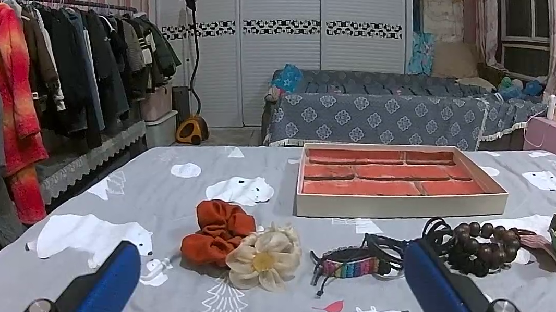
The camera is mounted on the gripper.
farther object (the cream flower scrunchie @ (268, 257) | the red-lined tray): The red-lined tray.
the cream flower scrunchie @ (268, 257) grip opening: 72 millimetres.
